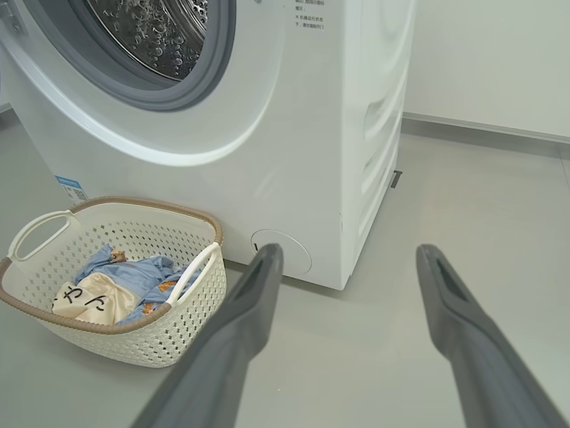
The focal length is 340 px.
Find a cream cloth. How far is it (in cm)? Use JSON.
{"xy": [100, 302], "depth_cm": 50.9}
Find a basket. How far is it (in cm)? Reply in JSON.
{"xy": [149, 228], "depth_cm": 61.2}
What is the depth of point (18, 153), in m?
1.02
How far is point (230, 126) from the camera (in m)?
0.46
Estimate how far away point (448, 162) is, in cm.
97.9
